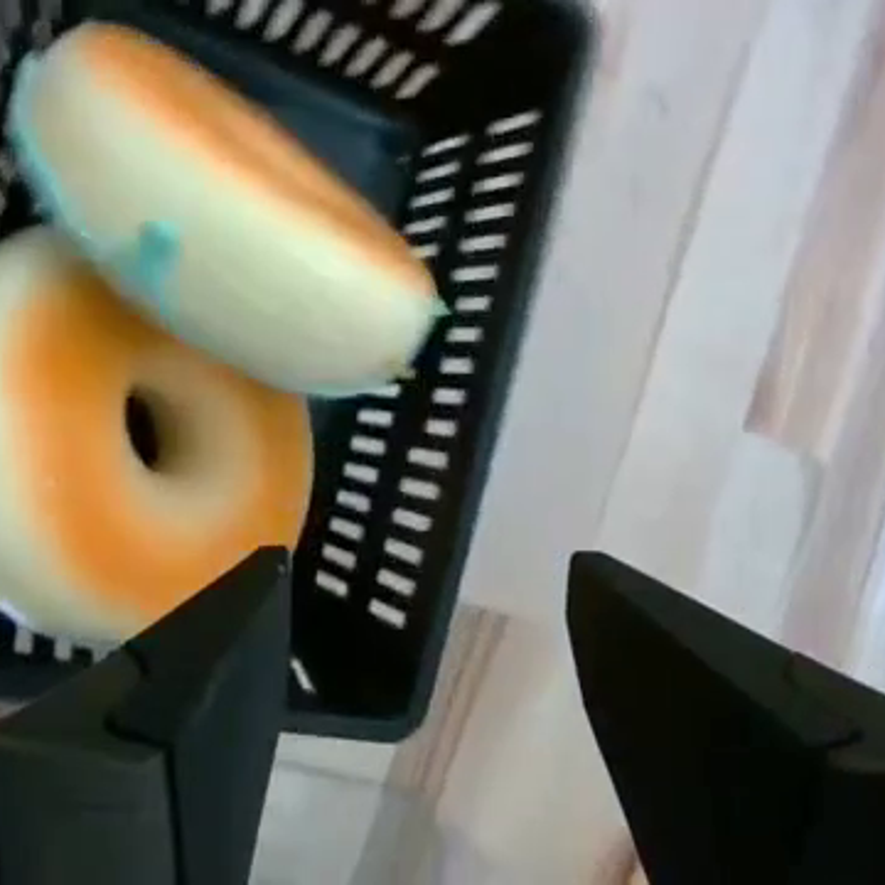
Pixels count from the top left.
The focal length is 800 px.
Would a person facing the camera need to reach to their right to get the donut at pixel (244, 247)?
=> yes
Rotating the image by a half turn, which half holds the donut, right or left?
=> right
